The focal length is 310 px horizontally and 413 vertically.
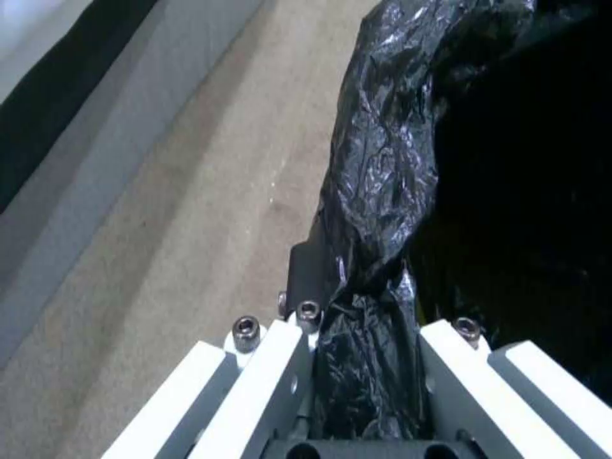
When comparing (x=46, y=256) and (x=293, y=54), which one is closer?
(x=46, y=256)

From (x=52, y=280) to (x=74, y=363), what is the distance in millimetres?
95

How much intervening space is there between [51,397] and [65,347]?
48 millimetres

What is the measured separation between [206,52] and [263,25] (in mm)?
172

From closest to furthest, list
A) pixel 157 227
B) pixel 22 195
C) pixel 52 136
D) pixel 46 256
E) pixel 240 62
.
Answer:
pixel 52 136 → pixel 22 195 → pixel 46 256 → pixel 157 227 → pixel 240 62

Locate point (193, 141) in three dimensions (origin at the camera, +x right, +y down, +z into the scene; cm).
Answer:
(-21.0, -12.7, 57.4)

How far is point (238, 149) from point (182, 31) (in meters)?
0.171

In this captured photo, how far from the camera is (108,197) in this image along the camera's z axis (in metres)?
0.490

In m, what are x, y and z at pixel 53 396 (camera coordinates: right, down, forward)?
(-0.329, 0.158, 0.400)

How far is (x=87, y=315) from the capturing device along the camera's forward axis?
1.451 feet

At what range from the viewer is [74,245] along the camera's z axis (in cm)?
45.5

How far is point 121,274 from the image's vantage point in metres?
0.469

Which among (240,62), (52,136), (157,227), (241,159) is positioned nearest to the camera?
(52,136)

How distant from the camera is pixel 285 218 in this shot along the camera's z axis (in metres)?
0.520

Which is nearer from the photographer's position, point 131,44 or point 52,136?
point 52,136

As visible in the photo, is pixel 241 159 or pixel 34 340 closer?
pixel 34 340

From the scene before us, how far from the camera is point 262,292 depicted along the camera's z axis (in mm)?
467

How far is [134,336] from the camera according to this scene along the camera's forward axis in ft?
1.424

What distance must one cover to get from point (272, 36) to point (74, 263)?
20.20 inches

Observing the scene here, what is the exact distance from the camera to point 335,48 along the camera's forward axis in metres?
0.695

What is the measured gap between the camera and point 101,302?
1.476ft

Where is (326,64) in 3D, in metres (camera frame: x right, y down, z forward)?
(0.041, -0.274, 0.673)

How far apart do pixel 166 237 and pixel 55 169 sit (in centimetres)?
15.5
